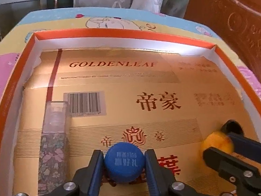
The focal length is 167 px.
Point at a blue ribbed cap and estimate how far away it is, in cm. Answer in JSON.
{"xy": [124, 162], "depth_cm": 10.8}
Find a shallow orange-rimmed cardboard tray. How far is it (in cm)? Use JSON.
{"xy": [11, 96], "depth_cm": 12.8}
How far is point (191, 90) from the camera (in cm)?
19.2
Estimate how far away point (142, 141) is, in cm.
14.3
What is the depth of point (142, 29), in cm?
30.4
